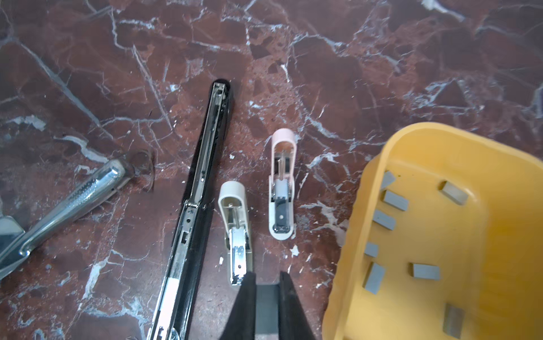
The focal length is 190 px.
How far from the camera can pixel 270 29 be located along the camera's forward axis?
0.916ft

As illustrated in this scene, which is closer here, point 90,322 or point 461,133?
point 461,133

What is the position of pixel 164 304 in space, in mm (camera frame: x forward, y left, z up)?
(177, 93, -115)

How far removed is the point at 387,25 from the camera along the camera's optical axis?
278 mm

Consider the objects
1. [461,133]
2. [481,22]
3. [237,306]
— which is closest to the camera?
[237,306]

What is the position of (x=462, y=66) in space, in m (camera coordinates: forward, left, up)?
(0.263, -0.272, 0.134)

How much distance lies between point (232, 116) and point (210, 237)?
0.142 meters

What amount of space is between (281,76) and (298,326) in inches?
10.33

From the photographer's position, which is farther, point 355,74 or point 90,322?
point 355,74

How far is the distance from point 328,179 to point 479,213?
0.551 ft

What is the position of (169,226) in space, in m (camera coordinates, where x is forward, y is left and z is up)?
(0.222, 0.110, -0.059)

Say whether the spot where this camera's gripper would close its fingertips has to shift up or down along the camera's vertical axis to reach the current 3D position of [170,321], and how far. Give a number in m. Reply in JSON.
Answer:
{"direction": "down", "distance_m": 0.078}

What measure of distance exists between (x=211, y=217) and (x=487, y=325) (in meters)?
0.294

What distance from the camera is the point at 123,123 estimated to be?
0.250 metres

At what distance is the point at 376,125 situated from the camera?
9.67 inches

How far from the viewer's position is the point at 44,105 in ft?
0.845

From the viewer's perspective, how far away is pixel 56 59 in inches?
10.74

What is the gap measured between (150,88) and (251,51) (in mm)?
148

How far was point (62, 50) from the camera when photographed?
0.276 m

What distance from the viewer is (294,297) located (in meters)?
0.074

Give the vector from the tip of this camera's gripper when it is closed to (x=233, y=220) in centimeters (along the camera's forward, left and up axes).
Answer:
(9.7, 3.0, 0.4)

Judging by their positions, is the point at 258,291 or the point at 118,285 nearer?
the point at 258,291

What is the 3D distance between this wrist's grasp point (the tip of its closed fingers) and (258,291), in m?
0.012

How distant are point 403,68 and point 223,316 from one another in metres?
0.367

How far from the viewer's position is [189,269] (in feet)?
0.639

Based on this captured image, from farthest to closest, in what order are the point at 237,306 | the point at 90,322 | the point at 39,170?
the point at 39,170 → the point at 90,322 → the point at 237,306

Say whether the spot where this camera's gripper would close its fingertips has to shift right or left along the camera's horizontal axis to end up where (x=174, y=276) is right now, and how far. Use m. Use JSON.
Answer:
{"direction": "left", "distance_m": 0.086}
